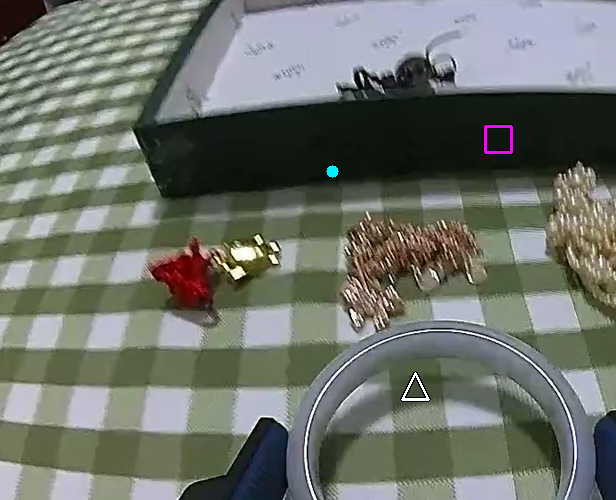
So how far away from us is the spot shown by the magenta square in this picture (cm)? 19.1 centimetres
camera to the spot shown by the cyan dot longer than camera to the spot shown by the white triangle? Yes
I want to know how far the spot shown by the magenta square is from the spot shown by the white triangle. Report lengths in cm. 10.1 centimetres
